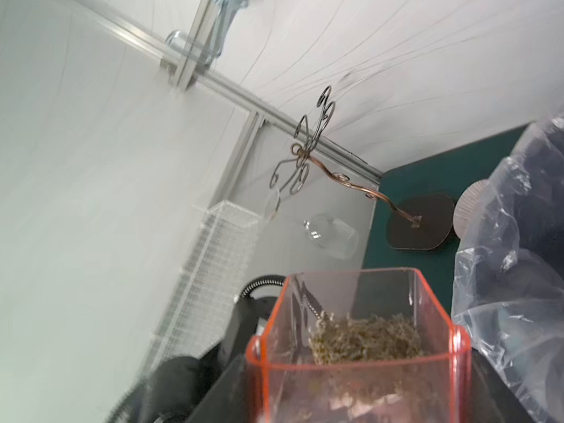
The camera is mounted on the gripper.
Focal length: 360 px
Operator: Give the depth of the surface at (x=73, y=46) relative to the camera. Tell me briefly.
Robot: The z-distance from the camera to the surface at (x=73, y=46) is 77.6 cm.
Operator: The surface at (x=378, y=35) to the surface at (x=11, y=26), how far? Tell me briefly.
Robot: The real-world distance between the surface at (x=378, y=35) and the surface at (x=11, y=26) is approximately 67.3 cm.
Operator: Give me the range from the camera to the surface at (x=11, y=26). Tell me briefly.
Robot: From the lens, the surface at (x=11, y=26) is about 74.6 cm away.
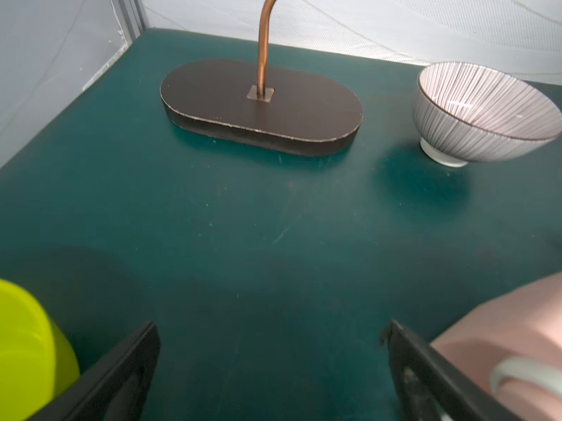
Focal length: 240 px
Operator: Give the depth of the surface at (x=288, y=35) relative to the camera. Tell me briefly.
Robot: The z-distance from the camera to the surface at (x=288, y=35) is 36.2 cm.
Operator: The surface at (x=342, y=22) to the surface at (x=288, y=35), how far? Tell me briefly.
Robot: The real-world distance between the surface at (x=342, y=22) and the surface at (x=288, y=35) is approximately 8.1 cm.
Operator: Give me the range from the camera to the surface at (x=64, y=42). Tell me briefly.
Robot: From the lens, the surface at (x=64, y=42) is about 26.7 cm away.
